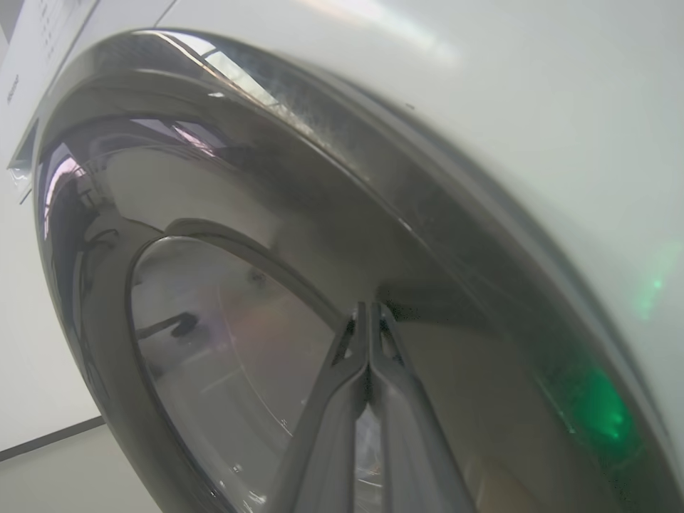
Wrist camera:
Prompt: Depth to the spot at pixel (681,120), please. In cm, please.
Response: 8.5

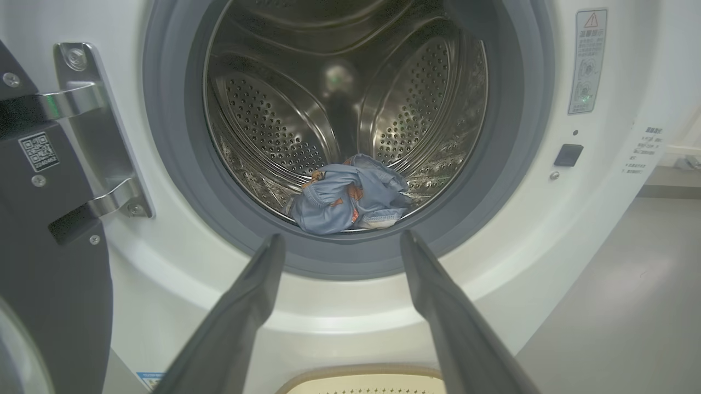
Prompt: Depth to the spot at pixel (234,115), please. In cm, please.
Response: 54.2

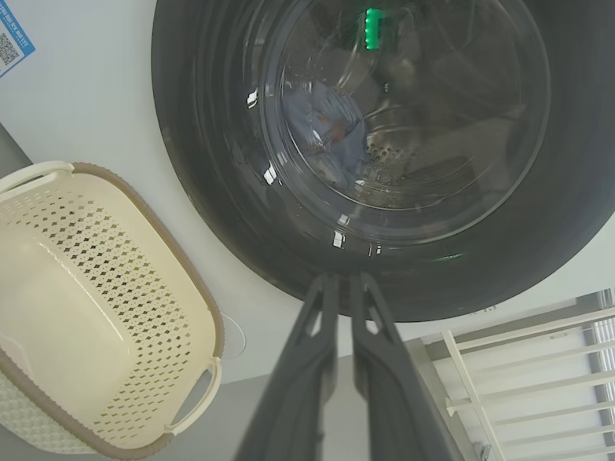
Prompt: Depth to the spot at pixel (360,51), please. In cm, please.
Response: 39.6

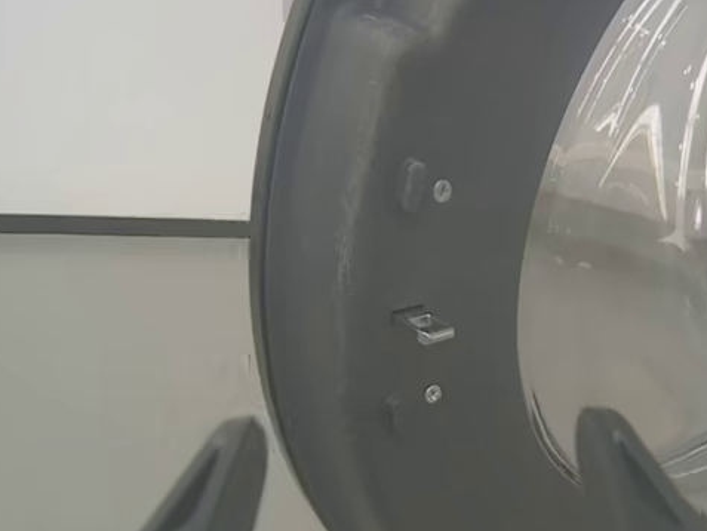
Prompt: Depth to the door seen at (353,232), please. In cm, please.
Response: 22.4

